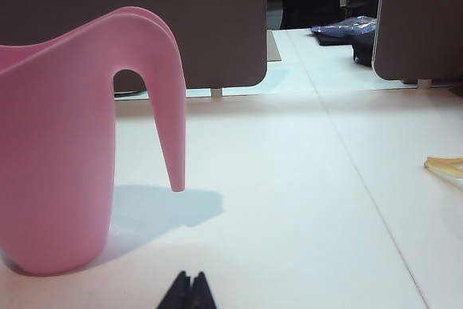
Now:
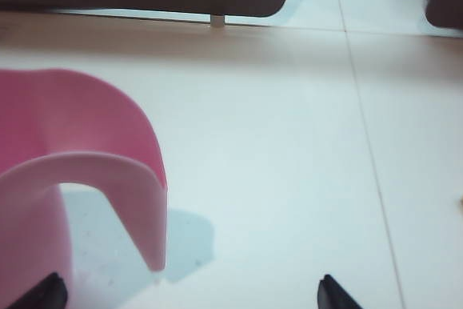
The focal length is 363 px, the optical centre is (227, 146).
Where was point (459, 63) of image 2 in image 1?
[410, 100]
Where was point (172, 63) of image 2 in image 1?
hidden
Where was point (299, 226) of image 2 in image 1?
[292, 190]
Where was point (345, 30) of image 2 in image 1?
[316, 92]
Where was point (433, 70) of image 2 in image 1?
[390, 105]
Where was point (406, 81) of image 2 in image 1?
[369, 112]
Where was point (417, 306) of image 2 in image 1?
[397, 226]
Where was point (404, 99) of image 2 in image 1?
[368, 121]
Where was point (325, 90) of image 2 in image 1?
[305, 121]
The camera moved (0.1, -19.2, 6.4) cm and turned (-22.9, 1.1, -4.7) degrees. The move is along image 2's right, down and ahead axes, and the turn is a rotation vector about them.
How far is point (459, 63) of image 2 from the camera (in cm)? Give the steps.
In image 1: (410, 100)
Lens distortion: small
Without the rotation = (410, 100) rotated by (22.9, -1.1, 4.7) degrees = (435, -45)
Parallax in y = -45 - 63 = -108 px
Pixels from centre = -45 - 146 = -191 px
Depth = (focal length * move down - pixels from centre * move ahead) / parallax = (363 * (-19.2) - (-191) * 6.4) / (-108) = (-6969.6 - (-1222.4)) / (-108) = -5747.2 / (-108) = 53.2 cm
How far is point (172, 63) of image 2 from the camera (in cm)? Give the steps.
In image 1: hidden, so can't triangulate
Depth by eye ≈ 52.3 cm
